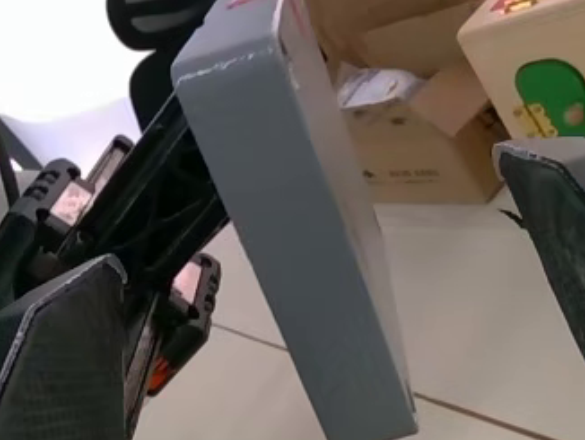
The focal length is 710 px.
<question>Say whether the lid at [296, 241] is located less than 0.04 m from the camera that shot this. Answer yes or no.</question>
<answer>no</answer>
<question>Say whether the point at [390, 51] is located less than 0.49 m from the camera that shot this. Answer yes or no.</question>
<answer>no</answer>
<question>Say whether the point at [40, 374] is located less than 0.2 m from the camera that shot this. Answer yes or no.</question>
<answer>yes</answer>
